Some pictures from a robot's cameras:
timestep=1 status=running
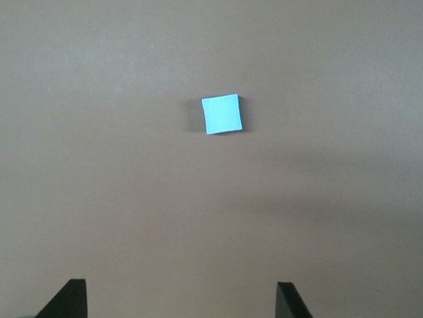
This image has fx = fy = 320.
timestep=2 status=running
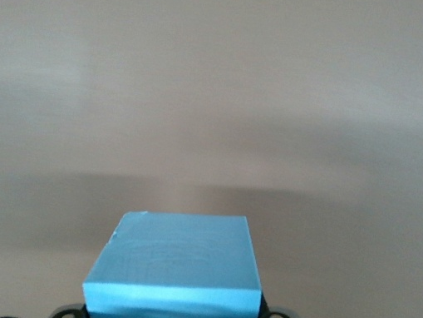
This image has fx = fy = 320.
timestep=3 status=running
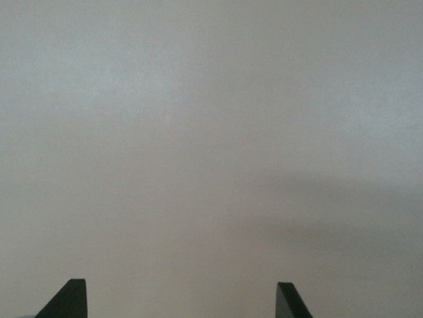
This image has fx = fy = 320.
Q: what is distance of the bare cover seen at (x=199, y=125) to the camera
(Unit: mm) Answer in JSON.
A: {"result_mm": 620}
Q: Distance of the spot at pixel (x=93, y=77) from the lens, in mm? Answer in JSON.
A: {"result_mm": 612}
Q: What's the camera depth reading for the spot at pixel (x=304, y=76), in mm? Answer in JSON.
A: {"result_mm": 611}
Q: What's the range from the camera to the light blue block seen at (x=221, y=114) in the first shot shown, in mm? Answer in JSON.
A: {"result_mm": 556}
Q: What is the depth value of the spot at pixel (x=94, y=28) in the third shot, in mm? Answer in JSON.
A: {"result_mm": 604}
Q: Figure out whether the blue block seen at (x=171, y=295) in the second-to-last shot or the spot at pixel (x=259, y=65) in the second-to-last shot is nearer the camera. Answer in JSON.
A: {"result": "blue block seen at (x=171, y=295) in the second-to-last shot"}
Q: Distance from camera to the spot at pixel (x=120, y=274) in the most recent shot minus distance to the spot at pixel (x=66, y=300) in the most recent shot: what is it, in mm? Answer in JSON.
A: {"result_mm": 527}
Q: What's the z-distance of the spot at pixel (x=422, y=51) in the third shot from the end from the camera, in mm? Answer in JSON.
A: {"result_mm": 584}
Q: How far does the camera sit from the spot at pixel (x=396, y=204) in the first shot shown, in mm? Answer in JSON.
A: {"result_mm": 627}
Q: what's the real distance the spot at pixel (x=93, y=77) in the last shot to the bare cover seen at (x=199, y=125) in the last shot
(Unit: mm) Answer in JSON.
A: {"result_mm": 220}
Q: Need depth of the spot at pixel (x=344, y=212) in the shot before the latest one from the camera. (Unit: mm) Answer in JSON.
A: {"result_mm": 278}
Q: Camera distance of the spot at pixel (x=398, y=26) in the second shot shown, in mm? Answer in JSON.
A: {"result_mm": 258}
